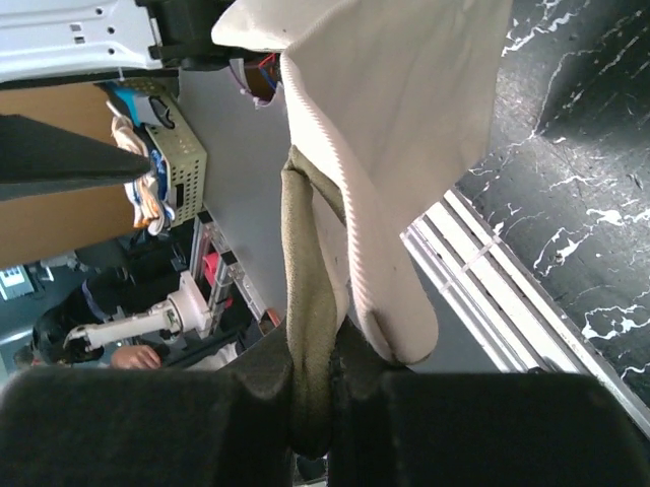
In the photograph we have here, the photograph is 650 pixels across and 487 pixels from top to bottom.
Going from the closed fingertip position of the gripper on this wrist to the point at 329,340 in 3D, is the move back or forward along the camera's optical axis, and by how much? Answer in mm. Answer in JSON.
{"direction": "back", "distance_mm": 56}

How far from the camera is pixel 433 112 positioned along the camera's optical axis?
0.189 metres

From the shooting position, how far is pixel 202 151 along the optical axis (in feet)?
2.521

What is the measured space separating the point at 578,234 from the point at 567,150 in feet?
0.204

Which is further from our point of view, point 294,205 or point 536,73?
point 536,73

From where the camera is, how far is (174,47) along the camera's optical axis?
39.3 centimetres

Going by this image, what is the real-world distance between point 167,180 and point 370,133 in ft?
2.255

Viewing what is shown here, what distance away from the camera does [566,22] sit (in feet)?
0.830

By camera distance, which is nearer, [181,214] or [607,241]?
[607,241]

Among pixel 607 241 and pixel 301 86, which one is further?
pixel 607 241

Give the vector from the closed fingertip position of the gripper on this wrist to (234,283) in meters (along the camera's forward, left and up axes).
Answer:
(0.780, 0.211, -0.064)

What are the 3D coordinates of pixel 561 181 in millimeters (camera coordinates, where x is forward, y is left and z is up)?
(286, -171, 48)

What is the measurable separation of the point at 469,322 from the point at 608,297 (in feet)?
0.435

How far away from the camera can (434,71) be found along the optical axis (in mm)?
178

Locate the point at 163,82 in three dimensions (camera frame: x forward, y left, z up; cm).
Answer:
(79.6, 32.8, 33.3)

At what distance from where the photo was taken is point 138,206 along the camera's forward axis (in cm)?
80.3

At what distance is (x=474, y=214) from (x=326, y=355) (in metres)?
0.302

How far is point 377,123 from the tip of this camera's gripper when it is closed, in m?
0.075

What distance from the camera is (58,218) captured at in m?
1.118

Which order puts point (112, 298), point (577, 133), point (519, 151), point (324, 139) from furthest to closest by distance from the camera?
1. point (112, 298)
2. point (519, 151)
3. point (577, 133)
4. point (324, 139)

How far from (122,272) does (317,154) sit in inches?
118.28

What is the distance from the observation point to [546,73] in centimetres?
27.0

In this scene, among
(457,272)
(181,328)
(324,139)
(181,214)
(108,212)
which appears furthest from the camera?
(108,212)

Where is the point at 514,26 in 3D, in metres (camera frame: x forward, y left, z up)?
(0.277, -0.133, 0.155)

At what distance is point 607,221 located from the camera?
0.890ft

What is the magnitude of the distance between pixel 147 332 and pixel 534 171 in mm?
1036

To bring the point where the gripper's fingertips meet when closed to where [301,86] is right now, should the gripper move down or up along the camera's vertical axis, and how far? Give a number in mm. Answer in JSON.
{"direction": "up", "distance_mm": 67}
